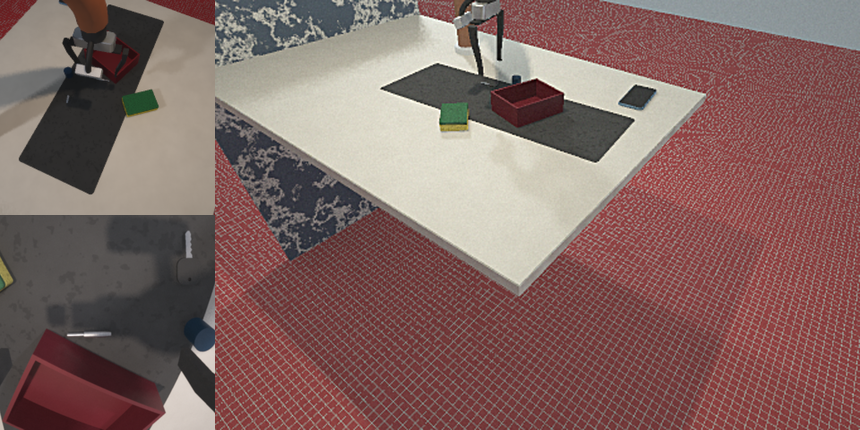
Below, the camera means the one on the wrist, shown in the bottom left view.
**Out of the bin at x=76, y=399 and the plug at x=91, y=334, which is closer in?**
the plug

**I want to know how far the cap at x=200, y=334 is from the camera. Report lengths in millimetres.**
~180 millimetres

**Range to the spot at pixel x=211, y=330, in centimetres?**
~17.9 centimetres

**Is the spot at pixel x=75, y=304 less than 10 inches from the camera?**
yes

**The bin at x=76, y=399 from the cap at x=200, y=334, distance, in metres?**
~0.171 metres

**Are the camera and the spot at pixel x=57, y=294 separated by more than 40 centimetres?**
no

